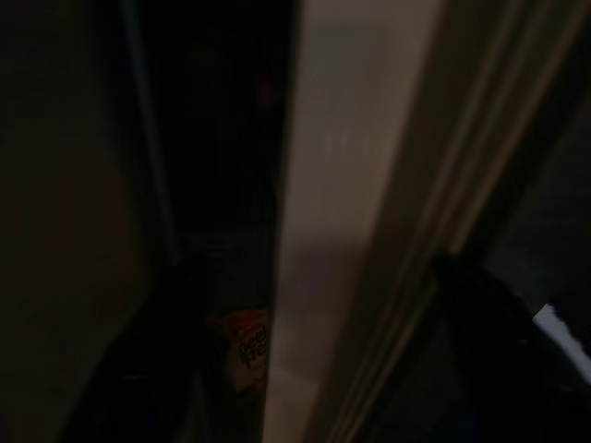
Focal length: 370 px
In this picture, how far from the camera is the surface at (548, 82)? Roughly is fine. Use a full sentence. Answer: From where the picture was taken, the surface at (548, 82) is about 7 cm away.
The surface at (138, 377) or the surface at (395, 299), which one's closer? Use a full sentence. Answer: In the comparison between the surface at (395, 299) and the surface at (138, 377), the closer to the camera is the surface at (138, 377).
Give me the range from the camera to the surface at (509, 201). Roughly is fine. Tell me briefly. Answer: The depth of the surface at (509, 201) is 9 cm.
